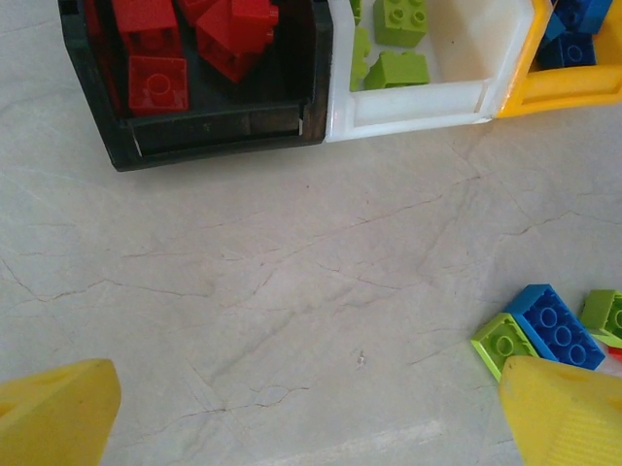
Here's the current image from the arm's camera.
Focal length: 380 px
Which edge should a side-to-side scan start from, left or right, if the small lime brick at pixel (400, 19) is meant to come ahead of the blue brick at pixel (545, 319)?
Left

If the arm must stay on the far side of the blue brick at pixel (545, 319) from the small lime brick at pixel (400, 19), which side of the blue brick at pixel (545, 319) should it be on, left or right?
Right

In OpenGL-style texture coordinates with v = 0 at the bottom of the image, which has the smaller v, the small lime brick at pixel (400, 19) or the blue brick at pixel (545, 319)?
The blue brick

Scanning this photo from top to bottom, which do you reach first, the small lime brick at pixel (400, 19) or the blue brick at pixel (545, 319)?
The small lime brick

